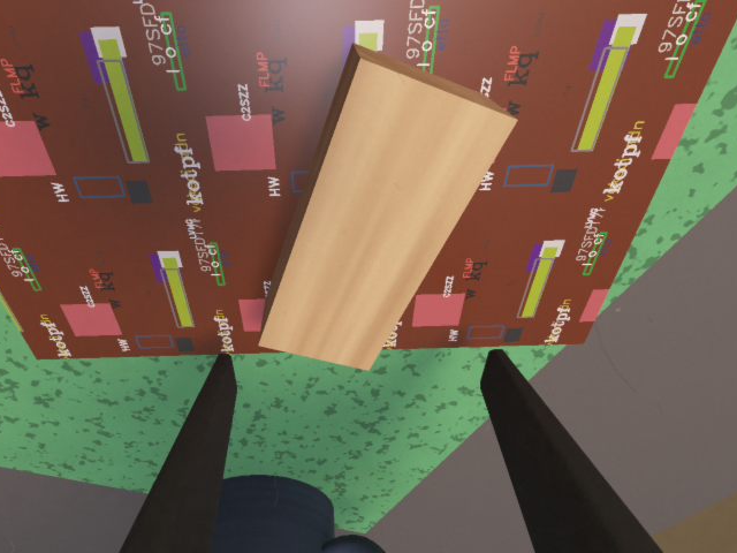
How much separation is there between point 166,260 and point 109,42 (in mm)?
53

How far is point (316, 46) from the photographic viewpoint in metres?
0.087

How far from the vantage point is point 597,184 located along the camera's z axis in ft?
0.373

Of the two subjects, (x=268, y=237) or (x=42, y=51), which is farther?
(x=268, y=237)

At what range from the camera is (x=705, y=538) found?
2.133m

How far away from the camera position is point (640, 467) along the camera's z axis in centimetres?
22.2

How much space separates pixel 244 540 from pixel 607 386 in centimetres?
16.2

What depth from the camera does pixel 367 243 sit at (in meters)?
0.094

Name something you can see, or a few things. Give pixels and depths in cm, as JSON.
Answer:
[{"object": "block", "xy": [377, 206], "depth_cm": 8.9}, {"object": "book", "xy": [214, 133], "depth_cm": 9.4}]

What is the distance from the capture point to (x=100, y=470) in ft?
0.608

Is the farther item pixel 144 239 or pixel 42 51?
pixel 144 239

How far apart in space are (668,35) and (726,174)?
54 millimetres

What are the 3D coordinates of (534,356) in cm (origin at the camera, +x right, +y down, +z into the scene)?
(6.1, 3.0, 16.6)

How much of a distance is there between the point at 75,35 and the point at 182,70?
0.021 m

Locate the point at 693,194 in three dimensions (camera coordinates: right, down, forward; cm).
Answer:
(9.1, -2.3, 13.1)

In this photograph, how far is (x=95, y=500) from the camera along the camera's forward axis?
0.201 metres

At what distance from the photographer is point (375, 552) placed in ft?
0.591
